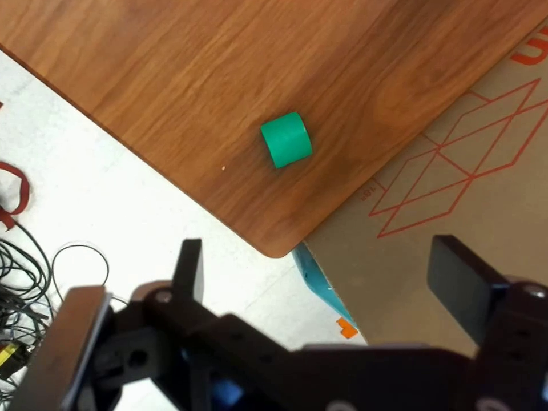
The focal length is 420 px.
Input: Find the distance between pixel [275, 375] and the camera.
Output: 7.9 cm
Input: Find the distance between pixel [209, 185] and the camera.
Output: 32.4 cm
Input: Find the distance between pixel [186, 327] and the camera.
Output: 9.5 cm
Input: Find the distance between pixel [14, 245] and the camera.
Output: 108.1 cm
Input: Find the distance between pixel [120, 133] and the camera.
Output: 29.6 cm
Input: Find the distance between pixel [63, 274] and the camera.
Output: 114.5 cm
